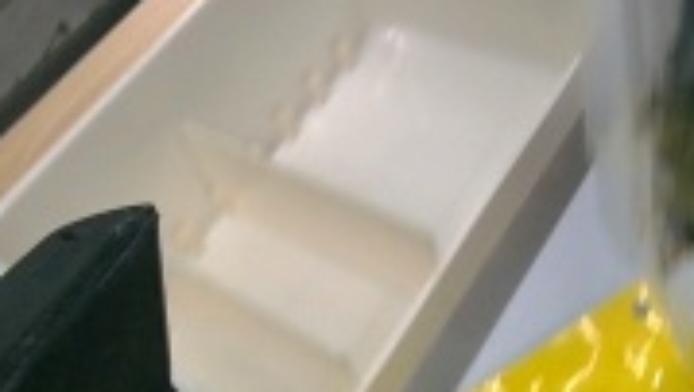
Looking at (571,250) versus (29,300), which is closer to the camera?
(29,300)

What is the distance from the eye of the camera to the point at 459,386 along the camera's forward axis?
32.4 centimetres

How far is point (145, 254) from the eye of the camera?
0.090m

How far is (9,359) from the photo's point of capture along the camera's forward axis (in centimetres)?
6.7

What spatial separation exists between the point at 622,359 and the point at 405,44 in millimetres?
208

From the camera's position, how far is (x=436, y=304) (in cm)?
30.5

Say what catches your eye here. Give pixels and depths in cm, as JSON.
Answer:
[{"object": "tray", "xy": [509, 203], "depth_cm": 33.5}]

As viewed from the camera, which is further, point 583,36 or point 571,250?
point 583,36

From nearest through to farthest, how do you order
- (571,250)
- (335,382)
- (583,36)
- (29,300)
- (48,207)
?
(29,300) → (335,382) → (48,207) → (571,250) → (583,36)

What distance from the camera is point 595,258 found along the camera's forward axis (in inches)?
13.42

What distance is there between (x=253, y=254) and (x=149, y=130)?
7.2 cm

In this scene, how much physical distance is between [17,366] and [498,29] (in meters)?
0.360

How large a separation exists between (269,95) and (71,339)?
0.334 m

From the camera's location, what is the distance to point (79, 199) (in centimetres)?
33.2

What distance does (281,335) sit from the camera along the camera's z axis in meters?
0.304

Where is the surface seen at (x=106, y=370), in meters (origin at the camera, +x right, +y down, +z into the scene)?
(-0.023, 0.017, 0.081)

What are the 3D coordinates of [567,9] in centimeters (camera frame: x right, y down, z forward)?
(9.7, -8.1, 36.3)

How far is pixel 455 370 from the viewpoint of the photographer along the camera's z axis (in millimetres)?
328
